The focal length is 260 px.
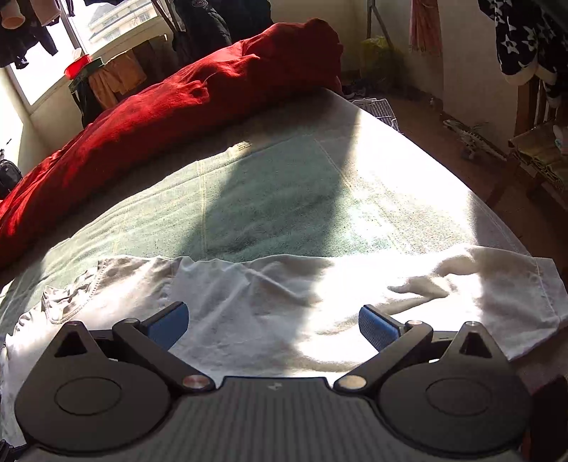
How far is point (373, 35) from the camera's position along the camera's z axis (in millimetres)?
1495

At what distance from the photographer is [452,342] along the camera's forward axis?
0.068 metres

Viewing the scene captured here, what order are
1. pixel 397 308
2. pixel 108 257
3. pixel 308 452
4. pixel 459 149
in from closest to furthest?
pixel 308 452
pixel 397 308
pixel 108 257
pixel 459 149

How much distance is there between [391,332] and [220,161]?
408 mm

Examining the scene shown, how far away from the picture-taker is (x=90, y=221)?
0.465m

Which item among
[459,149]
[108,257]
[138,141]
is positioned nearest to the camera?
[108,257]

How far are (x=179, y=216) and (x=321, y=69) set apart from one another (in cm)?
45.9

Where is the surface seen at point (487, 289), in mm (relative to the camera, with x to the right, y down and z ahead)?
(193, 40, 180)

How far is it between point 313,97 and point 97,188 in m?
0.551

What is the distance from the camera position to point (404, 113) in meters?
1.322

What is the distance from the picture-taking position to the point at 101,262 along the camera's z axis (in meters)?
0.326

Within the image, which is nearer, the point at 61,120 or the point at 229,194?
the point at 229,194

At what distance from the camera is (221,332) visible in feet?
0.735

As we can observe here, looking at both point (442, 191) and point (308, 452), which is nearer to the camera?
point (308, 452)

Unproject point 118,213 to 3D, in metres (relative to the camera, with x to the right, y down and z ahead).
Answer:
(-0.292, -0.060, 0.435)

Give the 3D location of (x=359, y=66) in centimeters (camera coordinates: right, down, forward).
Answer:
(73.0, -153.2, 181.8)

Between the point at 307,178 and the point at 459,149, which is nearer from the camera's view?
the point at 307,178

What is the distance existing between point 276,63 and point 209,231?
1.366ft

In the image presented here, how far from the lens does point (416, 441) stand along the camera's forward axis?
3.6cm

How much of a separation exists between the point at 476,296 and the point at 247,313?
0.208m

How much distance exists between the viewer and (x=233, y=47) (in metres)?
0.591

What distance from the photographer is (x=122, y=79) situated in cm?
117.2

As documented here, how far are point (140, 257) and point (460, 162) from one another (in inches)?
50.36
